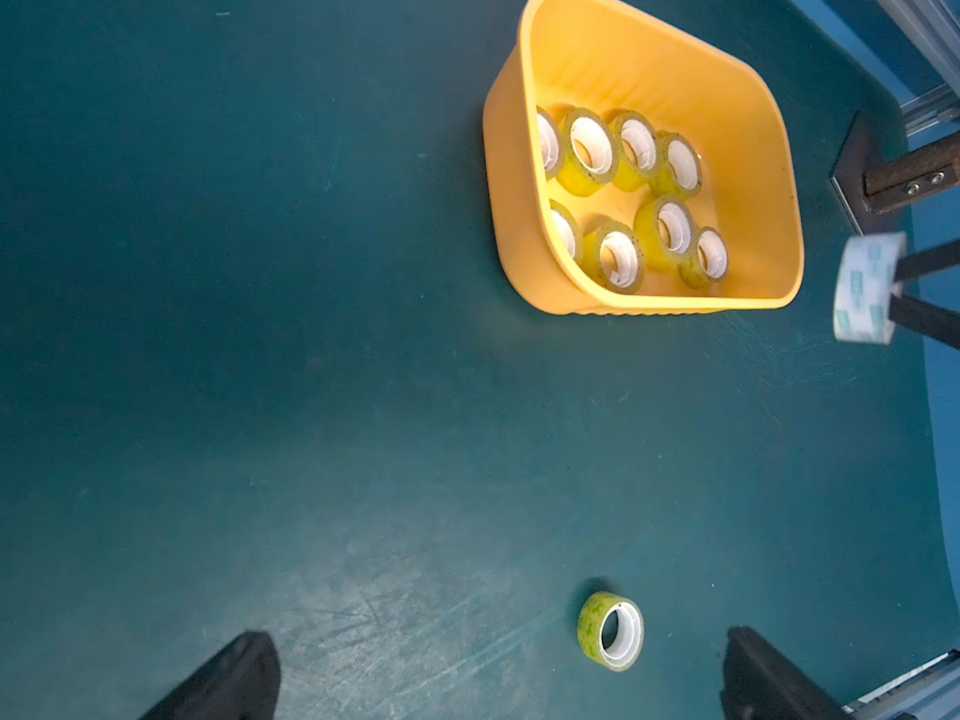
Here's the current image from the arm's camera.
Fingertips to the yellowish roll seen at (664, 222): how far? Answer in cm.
31.2 cm
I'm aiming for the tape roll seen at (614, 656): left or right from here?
right
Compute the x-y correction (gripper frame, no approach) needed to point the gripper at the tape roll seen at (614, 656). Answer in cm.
right by 6.8 cm, then down by 17.8 cm
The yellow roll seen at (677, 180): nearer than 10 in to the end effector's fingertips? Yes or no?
no
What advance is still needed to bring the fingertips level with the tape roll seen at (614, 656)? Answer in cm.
10.9 cm
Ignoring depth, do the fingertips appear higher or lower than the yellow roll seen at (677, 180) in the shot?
lower
